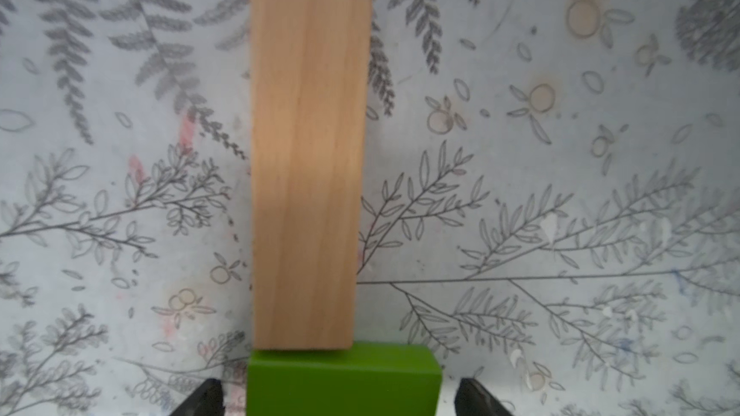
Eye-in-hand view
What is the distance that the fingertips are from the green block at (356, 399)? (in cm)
0.8
